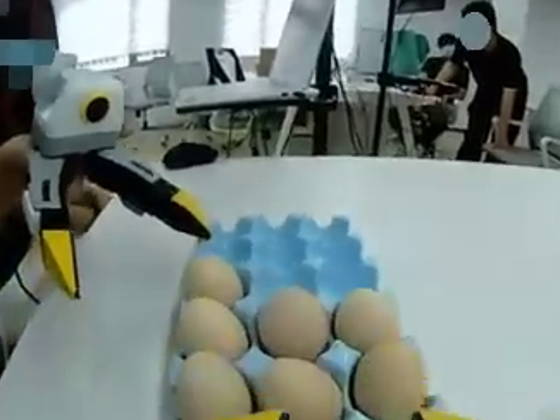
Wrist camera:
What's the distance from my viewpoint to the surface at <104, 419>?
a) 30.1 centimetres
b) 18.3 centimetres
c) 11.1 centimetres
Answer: b)
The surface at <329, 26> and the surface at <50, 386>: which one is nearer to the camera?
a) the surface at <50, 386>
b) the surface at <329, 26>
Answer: a)
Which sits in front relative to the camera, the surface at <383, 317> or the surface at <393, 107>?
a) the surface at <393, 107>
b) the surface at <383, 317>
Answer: b)
